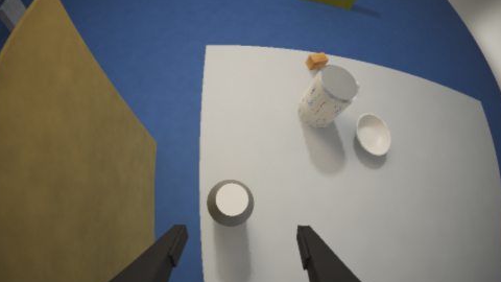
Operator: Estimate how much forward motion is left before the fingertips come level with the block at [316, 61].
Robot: Around 34.7 centimeters.
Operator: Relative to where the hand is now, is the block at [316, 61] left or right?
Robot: Right.
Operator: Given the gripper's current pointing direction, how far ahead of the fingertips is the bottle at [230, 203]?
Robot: Around 5.2 centimeters.
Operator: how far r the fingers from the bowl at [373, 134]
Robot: Around 39.7 centimeters.
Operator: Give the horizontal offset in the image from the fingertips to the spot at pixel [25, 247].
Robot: Left by 35.1 centimeters.
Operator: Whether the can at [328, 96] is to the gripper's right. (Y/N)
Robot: Y.
